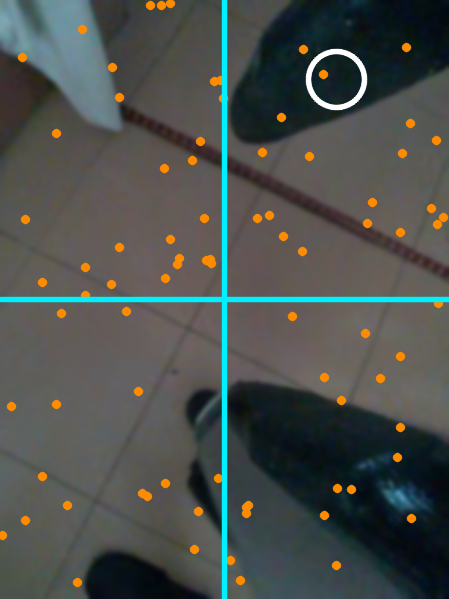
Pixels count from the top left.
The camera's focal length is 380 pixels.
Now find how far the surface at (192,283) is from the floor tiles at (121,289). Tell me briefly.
It's about 4.7 in.
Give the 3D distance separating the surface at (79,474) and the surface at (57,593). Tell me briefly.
About 6.4 in apart.
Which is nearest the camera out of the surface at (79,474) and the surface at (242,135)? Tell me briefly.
Should be the surface at (242,135).
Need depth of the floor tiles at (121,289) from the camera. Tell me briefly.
Maybe 24.7 in.
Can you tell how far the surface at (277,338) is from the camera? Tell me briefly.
24.7 in.
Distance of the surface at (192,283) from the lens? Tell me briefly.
I'd estimate 25.1 in.
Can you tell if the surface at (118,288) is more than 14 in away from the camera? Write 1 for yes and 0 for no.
1
